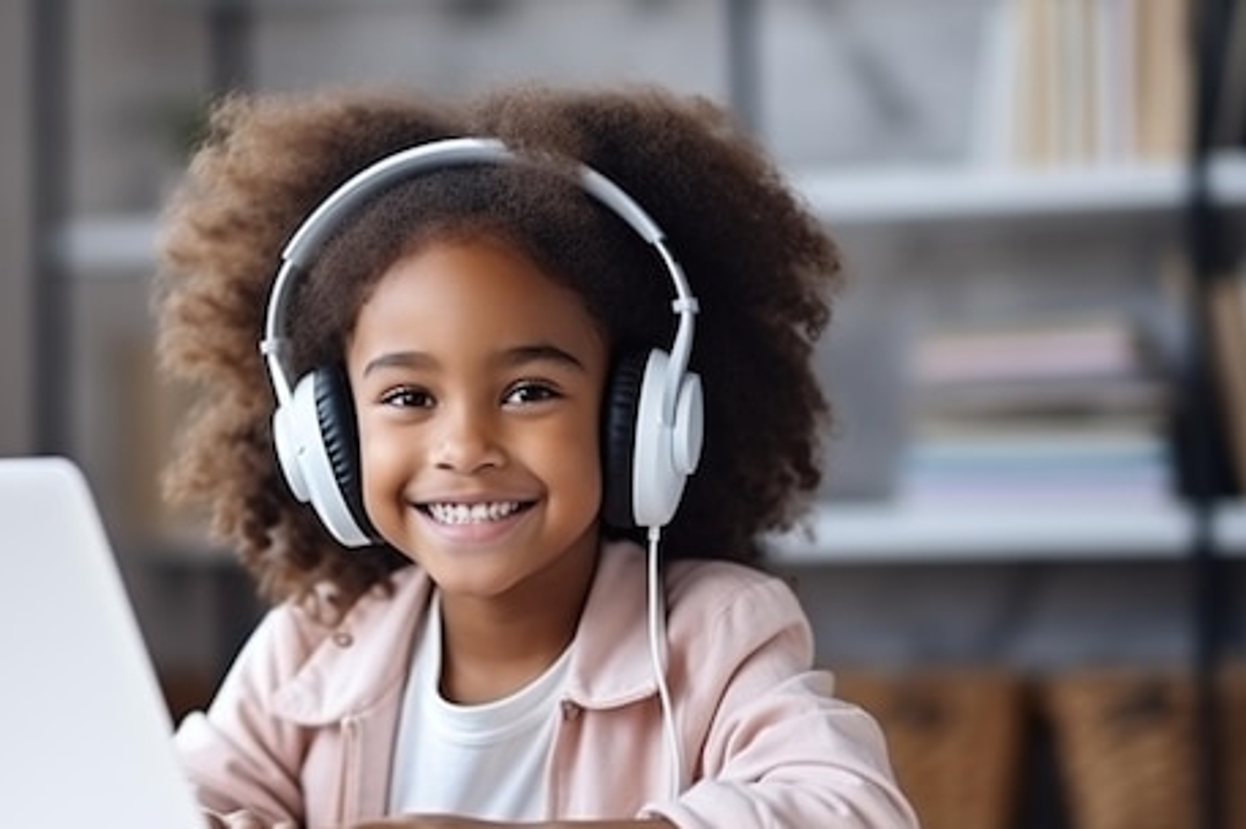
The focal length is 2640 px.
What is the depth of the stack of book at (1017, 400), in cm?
286.3
